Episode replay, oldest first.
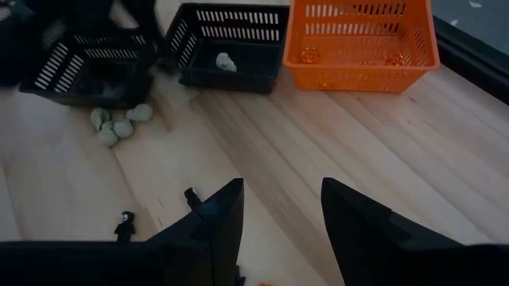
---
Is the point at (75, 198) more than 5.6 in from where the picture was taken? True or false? true
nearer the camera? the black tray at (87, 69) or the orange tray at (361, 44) the orange tray
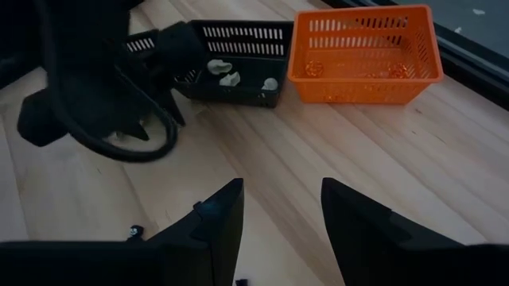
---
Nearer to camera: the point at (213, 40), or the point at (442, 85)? the point at (442, 85)
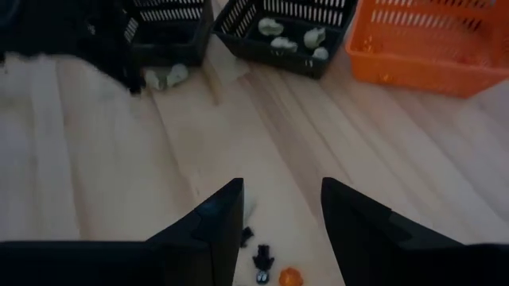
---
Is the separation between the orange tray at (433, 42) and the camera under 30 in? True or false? true
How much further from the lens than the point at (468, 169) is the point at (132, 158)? 3.0 in
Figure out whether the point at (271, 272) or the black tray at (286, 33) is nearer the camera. the point at (271, 272)
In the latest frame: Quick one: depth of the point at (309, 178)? 10.9 in
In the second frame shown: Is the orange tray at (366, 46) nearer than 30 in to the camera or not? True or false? true
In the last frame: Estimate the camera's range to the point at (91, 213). 12.1 in
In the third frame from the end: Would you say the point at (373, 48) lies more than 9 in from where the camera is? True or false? true
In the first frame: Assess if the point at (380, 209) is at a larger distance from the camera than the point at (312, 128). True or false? false
